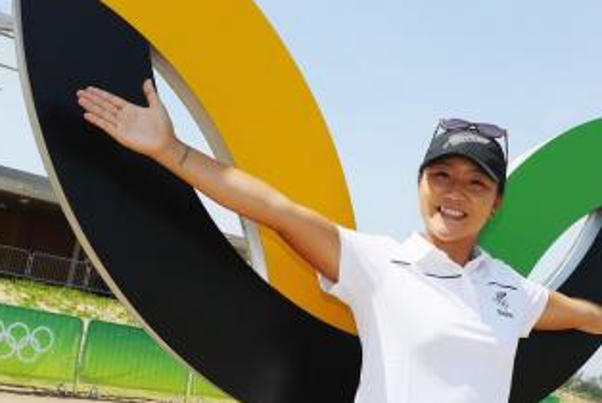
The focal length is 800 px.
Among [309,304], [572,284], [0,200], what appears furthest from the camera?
[0,200]

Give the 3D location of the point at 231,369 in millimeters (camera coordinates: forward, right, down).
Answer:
(2197, -189, 458)

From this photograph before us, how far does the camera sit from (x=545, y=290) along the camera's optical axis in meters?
2.22

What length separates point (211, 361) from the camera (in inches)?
84.8

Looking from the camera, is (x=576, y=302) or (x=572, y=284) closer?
(x=576, y=302)

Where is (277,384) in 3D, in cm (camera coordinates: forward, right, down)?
(229, -7, 52)

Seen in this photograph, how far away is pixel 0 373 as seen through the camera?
12717 millimetres

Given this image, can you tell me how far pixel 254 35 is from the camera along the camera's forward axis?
7.61ft

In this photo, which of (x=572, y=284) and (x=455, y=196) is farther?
(x=572, y=284)

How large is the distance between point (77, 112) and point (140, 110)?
0.19 metres

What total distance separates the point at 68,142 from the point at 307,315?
814 mm

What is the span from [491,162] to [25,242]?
25.5 meters

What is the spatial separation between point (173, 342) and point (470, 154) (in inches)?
35.0

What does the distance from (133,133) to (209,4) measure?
1.82 ft

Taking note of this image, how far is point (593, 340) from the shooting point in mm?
2989

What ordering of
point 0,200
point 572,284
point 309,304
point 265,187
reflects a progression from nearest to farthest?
1. point 265,187
2. point 309,304
3. point 572,284
4. point 0,200

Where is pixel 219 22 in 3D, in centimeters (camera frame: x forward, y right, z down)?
(225, -22, -48)

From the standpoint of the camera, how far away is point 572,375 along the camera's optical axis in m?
2.92

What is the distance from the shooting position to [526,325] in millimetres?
2118

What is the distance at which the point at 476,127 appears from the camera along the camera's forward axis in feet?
6.75

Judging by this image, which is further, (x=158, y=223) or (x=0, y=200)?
(x=0, y=200)

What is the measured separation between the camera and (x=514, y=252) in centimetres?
284

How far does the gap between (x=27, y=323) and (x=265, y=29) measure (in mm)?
11487
